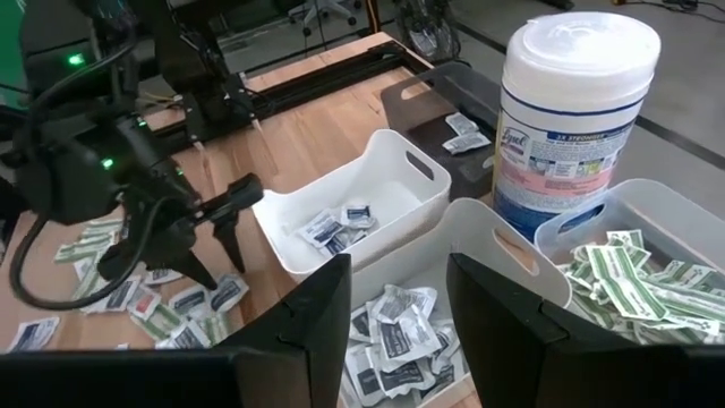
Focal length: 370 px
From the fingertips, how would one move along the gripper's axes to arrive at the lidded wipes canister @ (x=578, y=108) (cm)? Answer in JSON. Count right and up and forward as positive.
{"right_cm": 14.0, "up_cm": 2.8, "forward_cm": 17.5}
